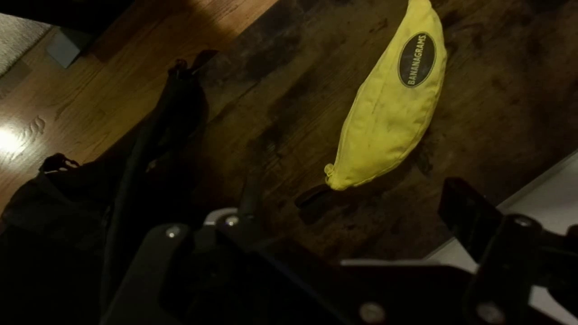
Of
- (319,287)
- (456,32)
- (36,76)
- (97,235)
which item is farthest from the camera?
(36,76)

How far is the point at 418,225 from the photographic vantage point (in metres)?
0.413

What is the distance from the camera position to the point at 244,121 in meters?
0.374

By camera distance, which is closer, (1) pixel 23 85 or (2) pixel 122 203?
(2) pixel 122 203

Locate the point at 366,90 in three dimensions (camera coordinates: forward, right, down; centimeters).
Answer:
(33.9, 7.7, -7.5)

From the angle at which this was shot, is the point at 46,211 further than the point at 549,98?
No

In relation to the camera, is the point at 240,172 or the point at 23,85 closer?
the point at 240,172

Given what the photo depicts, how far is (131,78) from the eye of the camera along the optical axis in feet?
3.598

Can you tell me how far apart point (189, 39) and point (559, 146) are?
3.337 feet

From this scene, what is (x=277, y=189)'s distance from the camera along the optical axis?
39.5cm

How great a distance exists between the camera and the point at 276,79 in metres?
0.364

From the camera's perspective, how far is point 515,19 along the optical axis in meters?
0.360

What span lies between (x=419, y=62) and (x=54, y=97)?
1202mm

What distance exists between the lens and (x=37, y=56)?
1059 mm

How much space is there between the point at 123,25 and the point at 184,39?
194mm

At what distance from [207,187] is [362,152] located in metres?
0.184

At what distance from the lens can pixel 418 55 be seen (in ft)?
1.025

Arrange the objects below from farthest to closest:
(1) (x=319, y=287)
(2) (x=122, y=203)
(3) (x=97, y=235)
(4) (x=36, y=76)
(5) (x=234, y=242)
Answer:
1. (4) (x=36, y=76)
2. (3) (x=97, y=235)
3. (2) (x=122, y=203)
4. (5) (x=234, y=242)
5. (1) (x=319, y=287)

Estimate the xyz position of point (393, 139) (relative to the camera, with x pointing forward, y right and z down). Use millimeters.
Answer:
(331, 103, -24)

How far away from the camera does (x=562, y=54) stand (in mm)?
371

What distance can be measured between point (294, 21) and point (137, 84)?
3.012 feet

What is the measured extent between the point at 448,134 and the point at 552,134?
0.407 ft

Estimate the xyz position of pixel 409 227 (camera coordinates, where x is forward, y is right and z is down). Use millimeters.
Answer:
(414, 147, 80)
